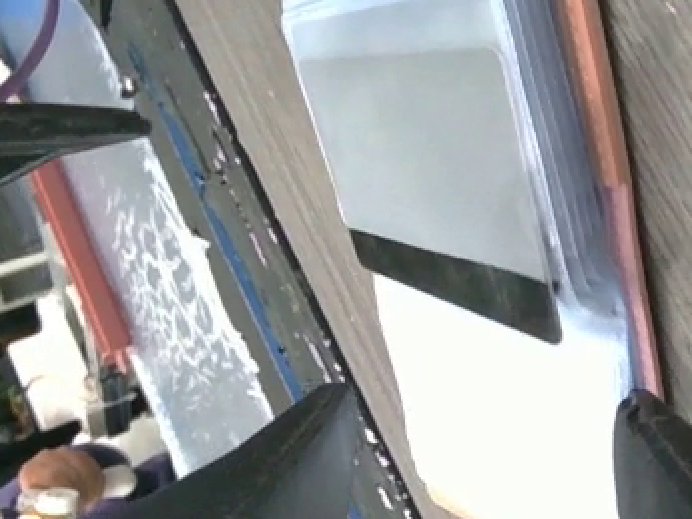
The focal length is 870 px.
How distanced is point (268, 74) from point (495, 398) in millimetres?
140

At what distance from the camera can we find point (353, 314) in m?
0.283

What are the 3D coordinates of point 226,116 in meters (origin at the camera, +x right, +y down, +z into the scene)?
(-0.042, -0.053, 0.336)

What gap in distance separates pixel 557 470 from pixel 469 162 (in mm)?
70

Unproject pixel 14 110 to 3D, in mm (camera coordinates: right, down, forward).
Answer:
(-69, -32, 201)

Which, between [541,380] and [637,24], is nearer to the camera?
[637,24]

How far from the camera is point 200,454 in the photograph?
0.670 metres

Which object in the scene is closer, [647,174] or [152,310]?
[647,174]

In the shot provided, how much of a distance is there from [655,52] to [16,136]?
139mm

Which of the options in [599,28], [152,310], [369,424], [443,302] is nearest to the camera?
[599,28]

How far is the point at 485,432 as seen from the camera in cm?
19.9

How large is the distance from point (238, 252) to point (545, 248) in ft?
0.818

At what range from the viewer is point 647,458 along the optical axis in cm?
10.6

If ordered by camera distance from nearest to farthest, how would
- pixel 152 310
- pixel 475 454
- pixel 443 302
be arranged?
pixel 443 302 < pixel 475 454 < pixel 152 310

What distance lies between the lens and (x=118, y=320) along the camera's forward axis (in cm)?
77.3

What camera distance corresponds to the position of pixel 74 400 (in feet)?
3.421

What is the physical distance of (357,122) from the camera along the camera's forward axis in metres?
0.191

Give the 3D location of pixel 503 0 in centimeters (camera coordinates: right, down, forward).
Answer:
(2.4, -3.9, 13.0)

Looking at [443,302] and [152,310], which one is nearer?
[443,302]

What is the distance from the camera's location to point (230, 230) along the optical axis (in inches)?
14.98

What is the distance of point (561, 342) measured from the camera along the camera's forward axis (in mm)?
153

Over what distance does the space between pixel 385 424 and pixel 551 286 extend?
0.506 feet

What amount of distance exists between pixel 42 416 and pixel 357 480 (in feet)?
2.640
